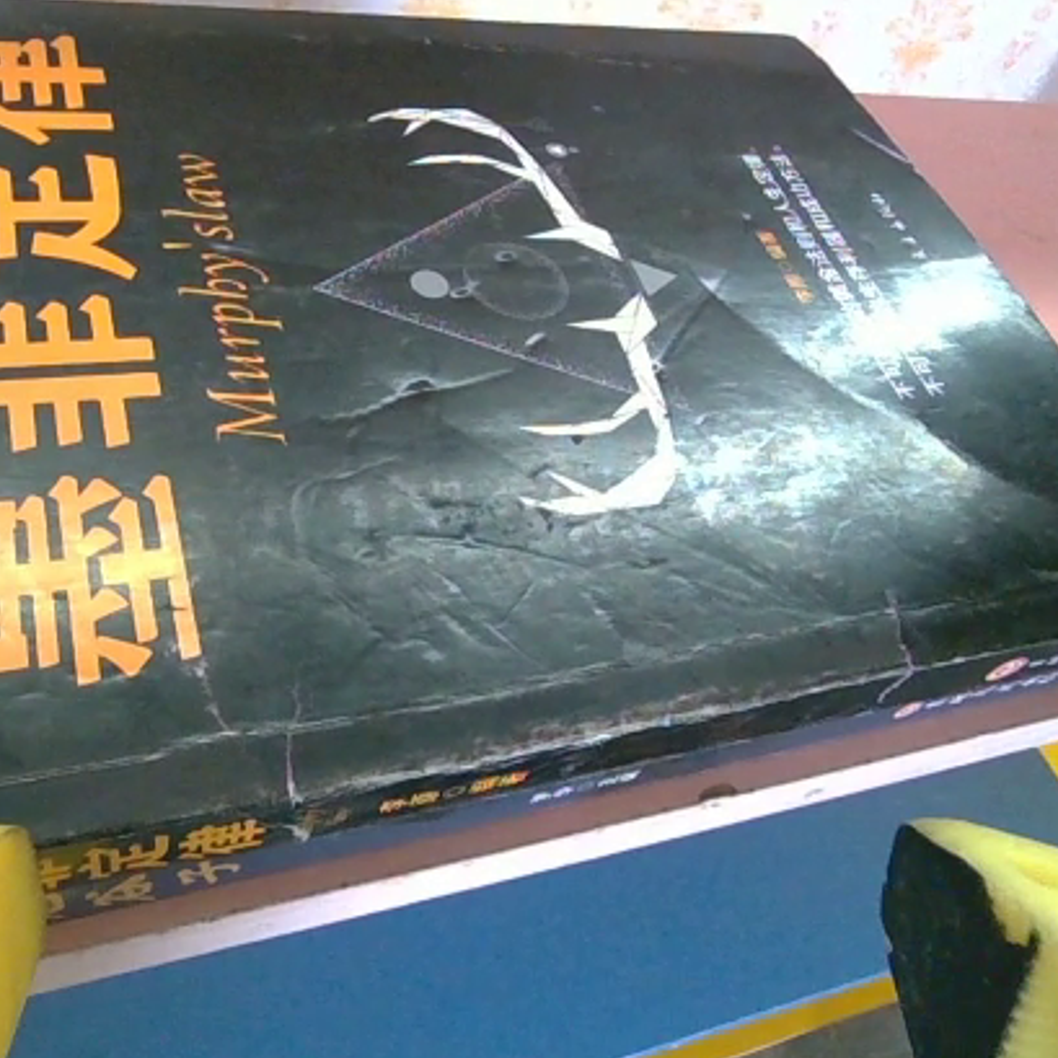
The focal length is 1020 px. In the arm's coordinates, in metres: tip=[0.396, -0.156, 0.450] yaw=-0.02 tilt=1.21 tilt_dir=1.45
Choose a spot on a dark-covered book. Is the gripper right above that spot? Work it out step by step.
Dark-covered book: at (200, 438)
Where the gripper would land: (441, 890)
Offset right in the picture ≈ -0.031 m
Offset up in the picture ≈ 0.050 m
Picture right, in the arm's axes = (cos(yaw), sin(yaw)) = (cos(-0.02), sin(-0.02)) = (1.000, -0.020)
Picture up, in the arm's axes = (-sin(yaw), cos(yaw)) = (0.020, 1.000)
Move = offset right × picture right + offset up × picture up = -0.031 × (1.000, -0.020) + 0.050 × (0.020, 1.000) = (-0.030, 0.051) m
New position = tip + move = (0.396, -0.156) + (-0.030, 0.051) = (0.366, -0.105) m
Distance to move = √((-0.030)² + 0.051²) = 0.059 m
Lined up (within 0.02 m)? 0.059 ≥ 0.02, so no
